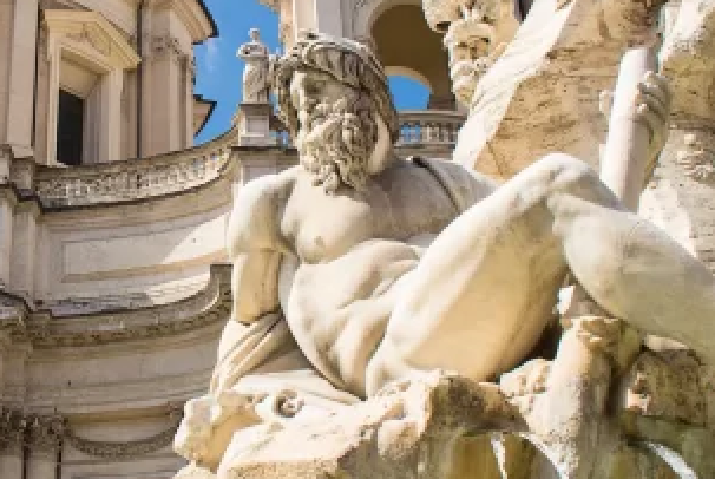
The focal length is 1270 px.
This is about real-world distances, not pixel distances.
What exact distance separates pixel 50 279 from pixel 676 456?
58.9 ft

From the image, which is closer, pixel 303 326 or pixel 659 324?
pixel 659 324

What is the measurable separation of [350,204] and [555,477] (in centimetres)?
111

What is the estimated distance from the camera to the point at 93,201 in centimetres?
2051

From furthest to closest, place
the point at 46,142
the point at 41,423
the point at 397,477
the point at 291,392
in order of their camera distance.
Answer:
the point at 46,142
the point at 41,423
the point at 291,392
the point at 397,477

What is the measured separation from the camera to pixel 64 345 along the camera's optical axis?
62.6ft

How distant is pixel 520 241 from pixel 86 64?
25072mm

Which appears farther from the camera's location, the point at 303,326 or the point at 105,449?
the point at 105,449

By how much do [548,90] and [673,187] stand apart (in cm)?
61

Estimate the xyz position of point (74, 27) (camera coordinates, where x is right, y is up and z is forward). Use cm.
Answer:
(-605, 455, 2649)

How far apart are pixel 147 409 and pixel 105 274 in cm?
256

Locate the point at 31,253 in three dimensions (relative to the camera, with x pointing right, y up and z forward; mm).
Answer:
(-5240, -241, 19987)

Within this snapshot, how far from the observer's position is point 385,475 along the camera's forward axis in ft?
8.95

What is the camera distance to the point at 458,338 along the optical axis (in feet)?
10.5

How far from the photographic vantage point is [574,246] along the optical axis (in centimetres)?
308

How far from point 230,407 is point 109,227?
17596 millimetres

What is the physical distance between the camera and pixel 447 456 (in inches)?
109

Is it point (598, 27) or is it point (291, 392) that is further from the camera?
point (598, 27)

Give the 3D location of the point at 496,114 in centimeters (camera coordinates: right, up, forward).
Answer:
(49, 45, 467)

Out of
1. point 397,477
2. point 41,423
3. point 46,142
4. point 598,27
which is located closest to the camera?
point 397,477

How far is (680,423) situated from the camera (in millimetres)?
3109

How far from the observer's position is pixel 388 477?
273 cm

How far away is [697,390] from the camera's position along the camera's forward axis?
3.12 metres
